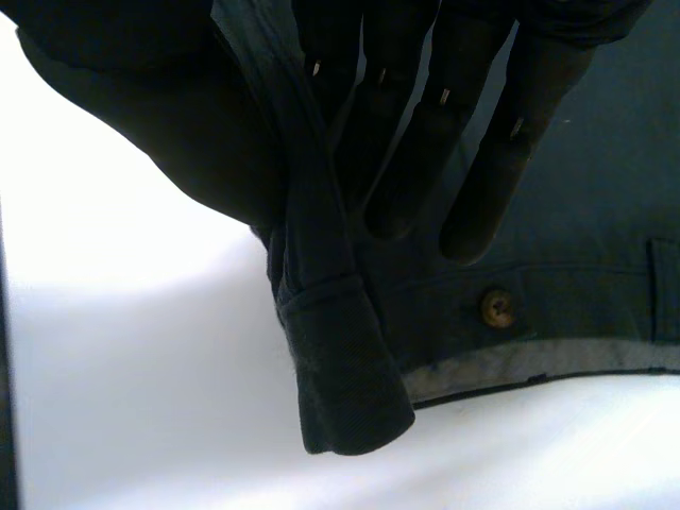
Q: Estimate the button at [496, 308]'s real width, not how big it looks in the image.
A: 0.6 in
